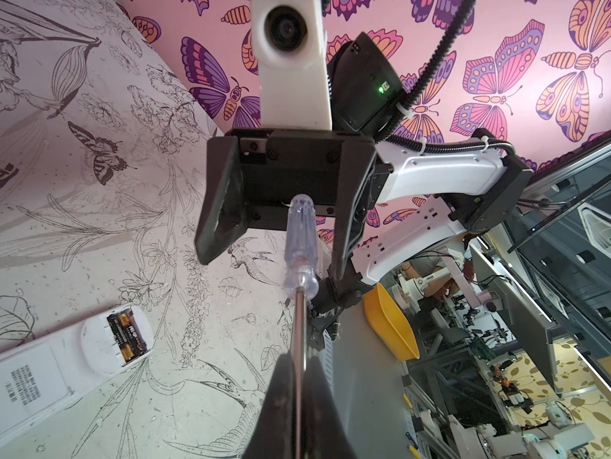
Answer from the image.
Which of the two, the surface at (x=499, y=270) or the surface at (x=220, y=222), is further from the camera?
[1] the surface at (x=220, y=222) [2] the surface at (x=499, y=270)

2

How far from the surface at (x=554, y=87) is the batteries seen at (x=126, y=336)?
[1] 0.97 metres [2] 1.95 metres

1

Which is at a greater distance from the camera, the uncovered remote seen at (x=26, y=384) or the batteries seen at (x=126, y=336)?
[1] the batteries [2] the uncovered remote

1

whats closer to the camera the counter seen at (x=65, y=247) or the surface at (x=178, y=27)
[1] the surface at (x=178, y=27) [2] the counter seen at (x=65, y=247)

2

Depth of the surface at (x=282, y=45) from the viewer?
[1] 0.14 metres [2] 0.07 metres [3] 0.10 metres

1

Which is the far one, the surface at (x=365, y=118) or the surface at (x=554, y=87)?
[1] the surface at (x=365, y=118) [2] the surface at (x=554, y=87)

2

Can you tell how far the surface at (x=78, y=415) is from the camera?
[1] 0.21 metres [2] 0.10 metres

1

